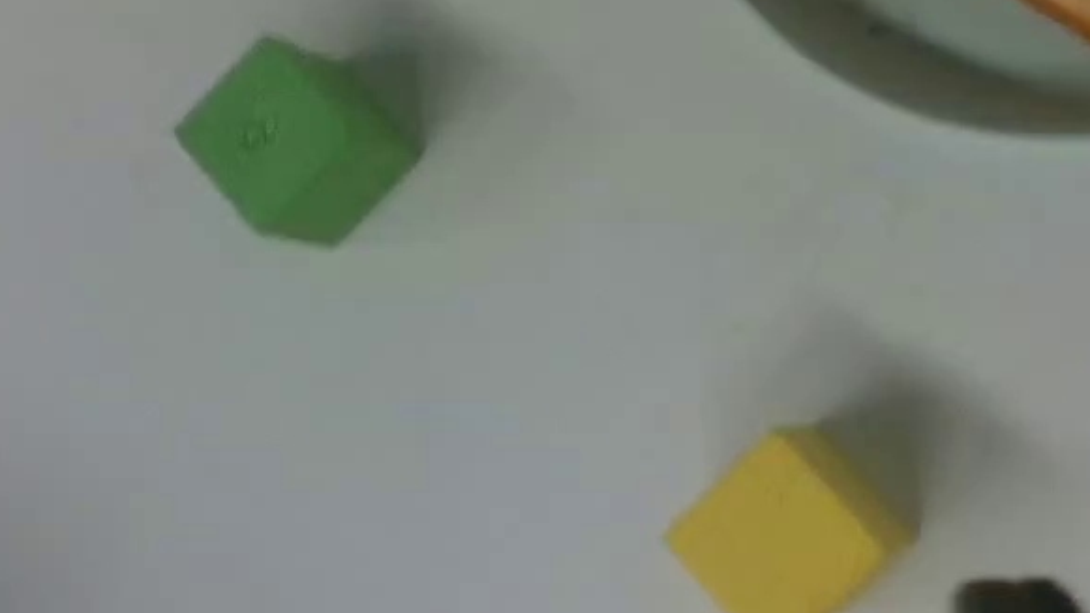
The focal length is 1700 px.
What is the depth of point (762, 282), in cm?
38.5
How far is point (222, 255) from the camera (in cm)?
43.0
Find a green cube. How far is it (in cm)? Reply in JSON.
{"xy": [287, 134], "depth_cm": 38.8}
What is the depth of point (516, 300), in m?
0.40
